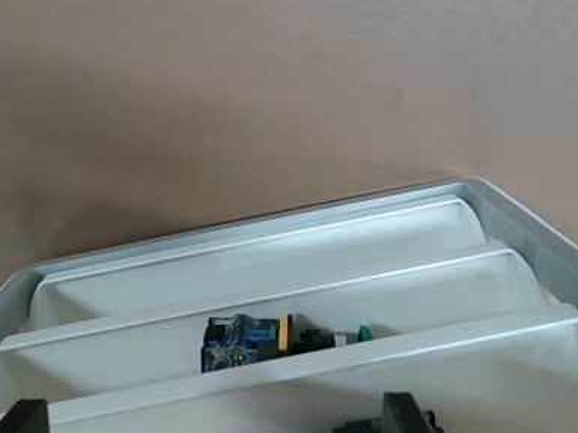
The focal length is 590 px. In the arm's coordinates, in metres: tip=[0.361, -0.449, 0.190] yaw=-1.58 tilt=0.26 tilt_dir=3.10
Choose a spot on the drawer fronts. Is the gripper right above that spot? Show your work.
Drawer fronts: pixel (349, 301)
Where the gripper would land: (240, 185)
Offset right in the image ≈ 0.053 m
Offset up in the image ≈ -0.028 m
Image right, in the arm's axes = (cos(yaw), sin(yaw)) = (cos(-1.58), sin(-1.58)) = (-0.009, -1.000)
Image up, in the arm's axes = (-sin(yaw), cos(yaw)) = (1.000, -0.009)
Move = offset right · image right + offset up · image up = 0.053 · (-0.009, -1.000) + (-0.028) · (1.000, -0.009) = (-0.028, -0.053) m
Goal = tip + move = (0.361, -0.449) + (-0.028, -0.053) = (0.333, -0.502) m
Length of the move = √((-0.028)² + (-0.053)²) = 0.060 m
Lined up (within 0.02 m)? 0.060 ≥ 0.02, so no
